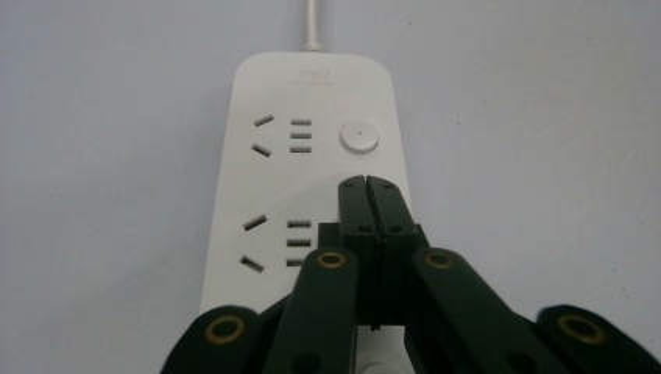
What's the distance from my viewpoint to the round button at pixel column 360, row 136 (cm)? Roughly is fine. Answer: Somewhere near 13cm.
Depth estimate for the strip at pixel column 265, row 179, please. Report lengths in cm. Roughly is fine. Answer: Maybe 12cm.
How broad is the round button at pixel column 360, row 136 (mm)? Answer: I'd say 14mm.
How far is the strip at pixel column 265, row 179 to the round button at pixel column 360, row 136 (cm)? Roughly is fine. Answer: Roughly 4cm in a straight line.
